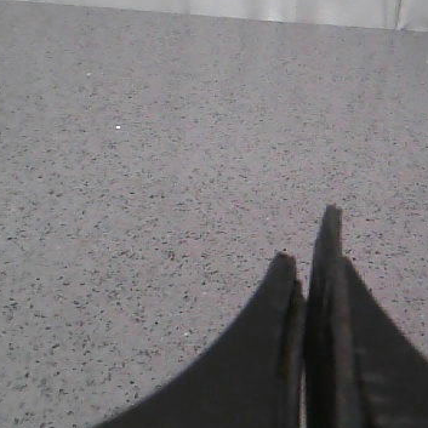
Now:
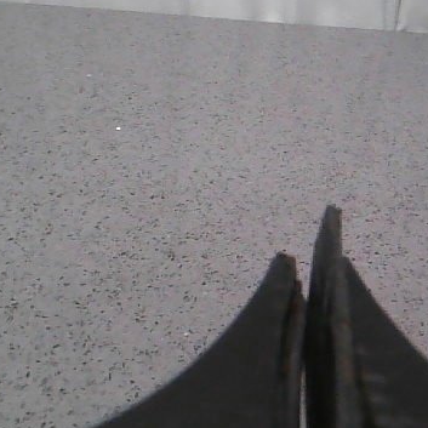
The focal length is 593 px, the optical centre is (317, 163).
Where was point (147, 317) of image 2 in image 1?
[146, 316]
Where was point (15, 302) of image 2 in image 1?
[14, 302]
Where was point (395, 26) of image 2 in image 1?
[396, 24]
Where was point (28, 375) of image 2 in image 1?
[27, 375]
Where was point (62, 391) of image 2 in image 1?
[61, 391]
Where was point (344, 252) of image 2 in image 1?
[345, 252]
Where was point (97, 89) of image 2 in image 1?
[97, 87]
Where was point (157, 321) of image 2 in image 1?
[156, 321]
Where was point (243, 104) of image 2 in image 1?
[243, 103]
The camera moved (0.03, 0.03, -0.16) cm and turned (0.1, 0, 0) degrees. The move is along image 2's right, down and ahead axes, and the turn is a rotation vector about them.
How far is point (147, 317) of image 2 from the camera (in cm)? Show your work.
Match in image 1: (146, 316)
Lens distortion: small
Without the rotation = (146, 316) rotated by (-0.1, 0, 0) degrees = (146, 317)
Shift in x = 146 - 147 = -1 px, too small to triangulate
Estimated depth ≈ 32.1 cm
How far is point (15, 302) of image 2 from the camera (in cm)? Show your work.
Match in image 1: (14, 302)
Lens distortion: small
Without the rotation = (14, 302) rotated by (-0.1, 0, 0) degrees = (14, 303)
Shift in x = 14 - 15 = -1 px, too small to triangulate
Estimated depth ≈ 32.0 cm
